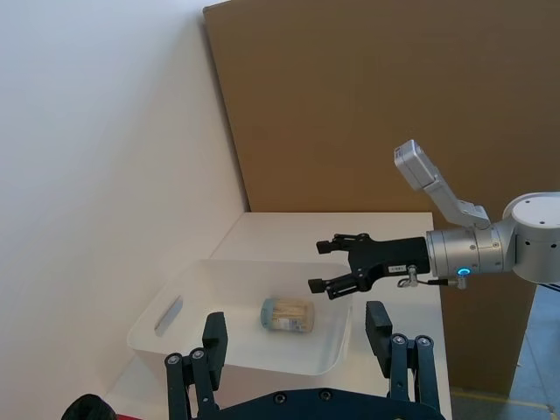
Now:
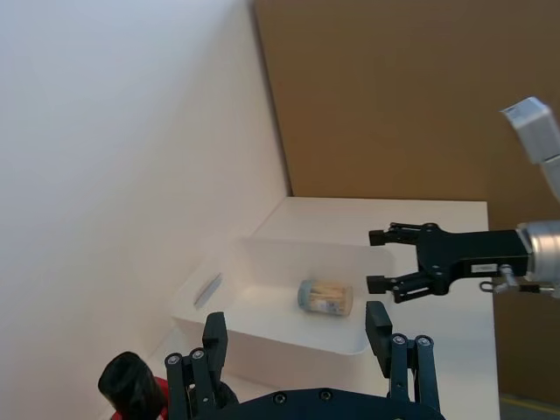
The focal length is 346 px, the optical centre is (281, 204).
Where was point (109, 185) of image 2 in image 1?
[59, 214]
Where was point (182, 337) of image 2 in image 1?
[142, 366]
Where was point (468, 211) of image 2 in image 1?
[414, 221]
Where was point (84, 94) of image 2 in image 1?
[29, 121]
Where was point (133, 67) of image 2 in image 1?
[82, 91]
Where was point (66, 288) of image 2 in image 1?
[13, 329]
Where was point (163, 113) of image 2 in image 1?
[115, 136]
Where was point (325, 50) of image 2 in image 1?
[277, 71]
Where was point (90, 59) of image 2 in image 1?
[35, 84]
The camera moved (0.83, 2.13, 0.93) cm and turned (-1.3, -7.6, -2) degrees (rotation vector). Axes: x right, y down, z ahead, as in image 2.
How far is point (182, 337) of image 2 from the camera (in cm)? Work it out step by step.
Match in image 1: (142, 366)
Lens distortion: small
Corrected for the turn = (142, 366) rotated by (1.3, 7.6, 2) degrees = (189, 346)
Shift in y = 346 − 337 = 9 px, too small to triangulate
Depth by eye ≈ 59.0 cm
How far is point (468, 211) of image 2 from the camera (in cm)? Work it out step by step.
Match in image 1: (414, 221)
Lens distortion: small
Corrected for the turn = (414, 221) rotated by (1.3, 7.6, 2) degrees = (469, 220)
Shift in y = 220 − 211 = 9 px, too small to triangulate
Depth by eye ≈ 73.4 cm
